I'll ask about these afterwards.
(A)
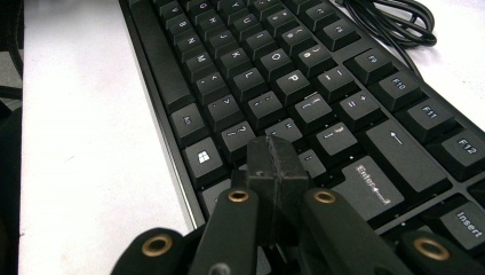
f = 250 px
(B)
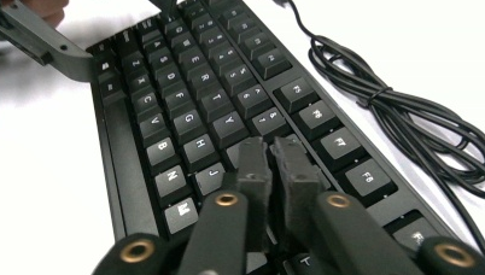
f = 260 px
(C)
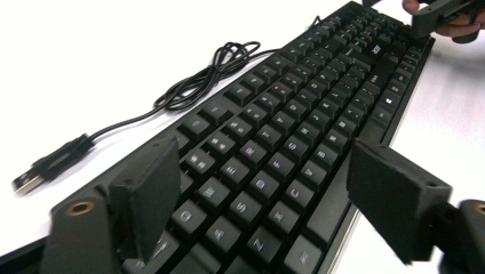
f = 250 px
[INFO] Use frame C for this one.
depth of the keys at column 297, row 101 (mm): 198
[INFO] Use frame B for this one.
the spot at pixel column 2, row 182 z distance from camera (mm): 172
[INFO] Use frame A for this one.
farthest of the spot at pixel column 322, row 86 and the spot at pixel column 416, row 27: spot at pixel column 416, row 27
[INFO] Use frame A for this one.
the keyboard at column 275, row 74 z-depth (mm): 136
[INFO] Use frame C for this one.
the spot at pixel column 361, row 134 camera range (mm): 188
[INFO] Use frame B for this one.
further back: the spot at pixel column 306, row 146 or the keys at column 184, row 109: keys at column 184, row 109
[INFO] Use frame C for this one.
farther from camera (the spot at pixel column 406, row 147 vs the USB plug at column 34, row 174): spot at pixel column 406, row 147
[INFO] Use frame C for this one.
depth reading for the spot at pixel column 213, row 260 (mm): 118
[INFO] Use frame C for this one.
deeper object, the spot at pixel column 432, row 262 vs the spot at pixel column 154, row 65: spot at pixel column 154, row 65
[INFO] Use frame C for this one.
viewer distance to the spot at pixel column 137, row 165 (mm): 74
